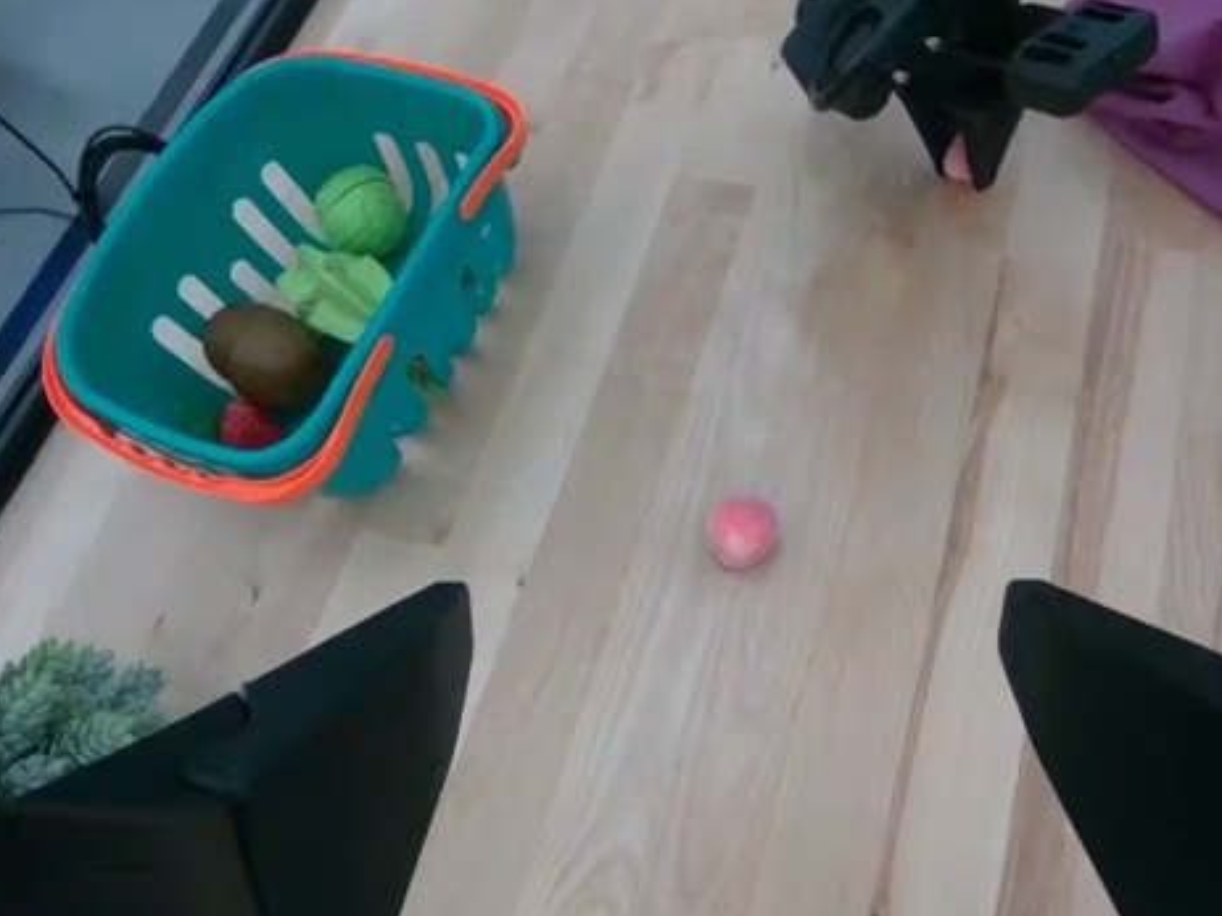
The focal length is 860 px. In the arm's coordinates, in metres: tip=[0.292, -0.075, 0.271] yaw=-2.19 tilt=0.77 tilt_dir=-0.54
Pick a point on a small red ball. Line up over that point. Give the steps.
Small red ball: pixel (745, 518)
Going straight down, the gripper lands at: (745, 787)
Offset right in the picture ≈ 0.005 m
Offset up in the picture ≈ 0.114 m
Picture right, in the arm's axes = (cos(yaw), sin(yaw)) = (cos(-2.19), sin(-2.19)) = (-0.580, -0.814)
Picture up, in the arm's axes = (-sin(yaw), cos(yaw)) = (0.814, -0.580)
Move = offset right · picture right + offset up · picture up = 0.005 · (-0.580, -0.814) + 0.114 · (0.814, -0.580) = (0.090, -0.070) m
Goal = tip + move = (0.292, -0.075) + (0.090, -0.070) = (0.382, -0.145) m
Length of the move = √(0.090² + (-0.070)²) = 0.114 m
Lined up already (within 0.02 m)? 0.114 ≥ 0.02, so no
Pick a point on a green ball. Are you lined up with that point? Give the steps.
Green ball: pixel (357, 201)
Going straight down, the gripper lands at: (745, 787)
Offset right in the picture ≈ -0.199 m
Offset up in the picture ≈ 0.299 m
Picture right, in the arm's axes = (cos(yaw), sin(yaw)) = (cos(-2.19), sin(-2.19)) = (-0.580, -0.814)
Picture up, in the arm's axes = (-sin(yaw), cos(yaw)) = (0.814, -0.580)
Move = offset right · picture right + offset up · picture up = -0.199 · (-0.580, -0.814) + 0.299 · (0.814, -0.580) = (0.359, -0.011) m
Goal = tip + move = (0.292, -0.075) + (0.359, -0.011) = (0.651, -0.086) m
Length of the move = √(0.359² + (-0.011)²) = 0.359 m
Lined up (within 0.02 m)? 0.359 ≥ 0.02, so no
